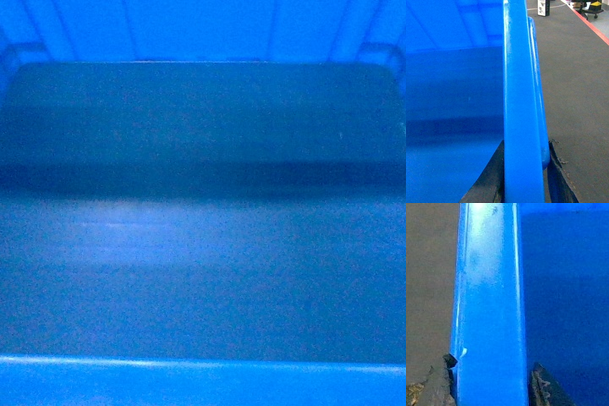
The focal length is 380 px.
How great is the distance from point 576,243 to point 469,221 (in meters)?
0.20

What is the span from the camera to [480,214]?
0.12 metres

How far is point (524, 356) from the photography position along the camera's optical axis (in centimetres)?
9.4

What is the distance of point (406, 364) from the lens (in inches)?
18.45

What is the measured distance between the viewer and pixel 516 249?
112 mm

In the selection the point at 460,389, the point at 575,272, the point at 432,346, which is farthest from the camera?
the point at 432,346

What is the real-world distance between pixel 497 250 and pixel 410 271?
586 mm

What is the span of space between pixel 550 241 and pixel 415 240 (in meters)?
0.53

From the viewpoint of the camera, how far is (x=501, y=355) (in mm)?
93

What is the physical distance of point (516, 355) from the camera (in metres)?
0.09

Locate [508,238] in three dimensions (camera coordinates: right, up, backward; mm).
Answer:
(0, 20, -114)

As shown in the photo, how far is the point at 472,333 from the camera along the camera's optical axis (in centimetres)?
9.5

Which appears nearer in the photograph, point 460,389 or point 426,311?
point 460,389

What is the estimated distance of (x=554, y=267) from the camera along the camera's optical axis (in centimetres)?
29.7

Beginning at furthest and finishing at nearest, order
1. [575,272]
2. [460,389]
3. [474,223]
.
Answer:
[575,272] > [474,223] > [460,389]

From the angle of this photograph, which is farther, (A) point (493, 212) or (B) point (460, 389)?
(A) point (493, 212)

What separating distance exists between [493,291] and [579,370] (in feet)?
0.56

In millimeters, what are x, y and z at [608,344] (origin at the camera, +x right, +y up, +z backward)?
(68, -27, -269)

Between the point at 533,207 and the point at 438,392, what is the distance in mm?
251

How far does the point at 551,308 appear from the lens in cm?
27.9

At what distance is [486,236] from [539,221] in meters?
0.21

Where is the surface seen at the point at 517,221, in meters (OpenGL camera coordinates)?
(0.003, 0.026, -0.118)

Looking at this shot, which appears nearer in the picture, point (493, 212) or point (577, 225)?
point (493, 212)
